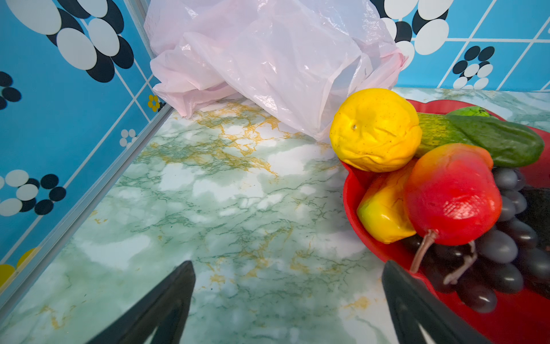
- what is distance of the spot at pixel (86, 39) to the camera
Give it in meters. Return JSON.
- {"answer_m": 0.260}
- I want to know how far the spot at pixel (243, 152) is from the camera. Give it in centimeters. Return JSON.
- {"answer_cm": 27.0}
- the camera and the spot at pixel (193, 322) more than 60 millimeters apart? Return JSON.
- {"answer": true}
